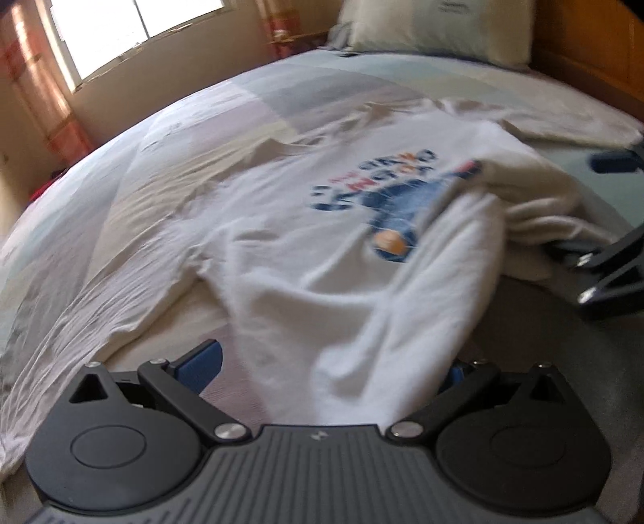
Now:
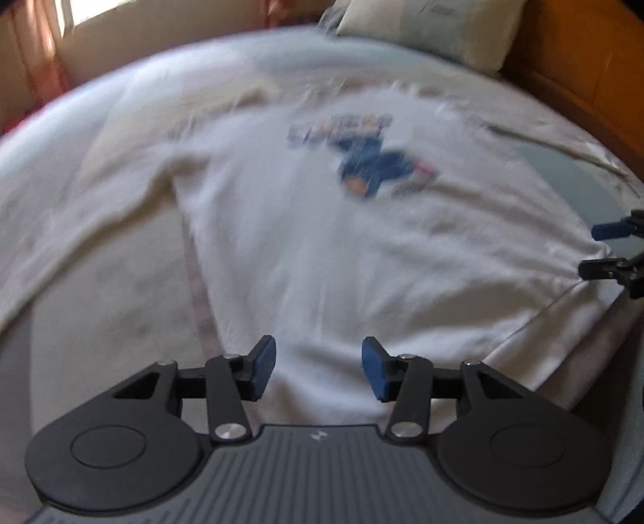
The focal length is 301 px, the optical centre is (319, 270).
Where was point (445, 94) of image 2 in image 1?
[482, 105]
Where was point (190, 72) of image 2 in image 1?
[201, 124]
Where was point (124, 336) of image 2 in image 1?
hidden
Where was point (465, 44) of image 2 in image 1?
[485, 40]
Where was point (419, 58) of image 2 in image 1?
[441, 65]
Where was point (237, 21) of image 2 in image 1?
[247, 57]
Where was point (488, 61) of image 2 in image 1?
[514, 55]
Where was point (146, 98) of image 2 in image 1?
[157, 163]
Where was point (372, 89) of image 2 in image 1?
[402, 116]
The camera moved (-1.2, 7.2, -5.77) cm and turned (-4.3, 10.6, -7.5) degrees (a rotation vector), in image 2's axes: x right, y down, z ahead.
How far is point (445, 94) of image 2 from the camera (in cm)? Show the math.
Same point in image 1: (482, 105)
Lens distortion: too large to triangulate
Estimated depth ≈ 47.1 cm
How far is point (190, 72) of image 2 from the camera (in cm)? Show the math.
Same point in image 1: (201, 124)
Lens distortion: too large to triangulate
Estimated depth ≈ 60.8 cm
